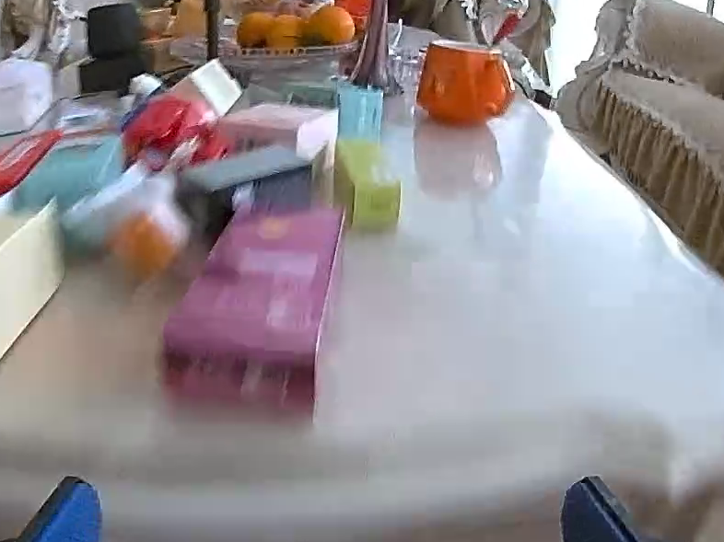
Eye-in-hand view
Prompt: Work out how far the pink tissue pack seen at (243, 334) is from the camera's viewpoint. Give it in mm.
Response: The depth is 197 mm.

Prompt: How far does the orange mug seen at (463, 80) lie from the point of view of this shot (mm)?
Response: It's 526 mm away.

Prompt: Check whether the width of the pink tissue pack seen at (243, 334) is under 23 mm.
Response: no

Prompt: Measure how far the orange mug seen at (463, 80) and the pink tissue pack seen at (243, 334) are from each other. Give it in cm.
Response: That's roughly 44.5 cm.

